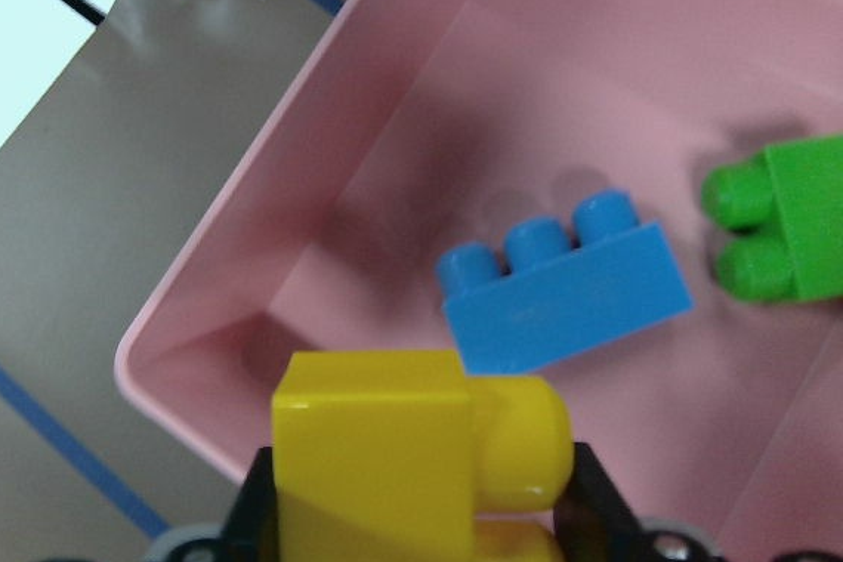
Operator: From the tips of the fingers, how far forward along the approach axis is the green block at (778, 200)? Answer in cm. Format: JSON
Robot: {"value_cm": 13.2}
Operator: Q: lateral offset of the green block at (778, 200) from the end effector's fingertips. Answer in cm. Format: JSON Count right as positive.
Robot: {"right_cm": 15.4}
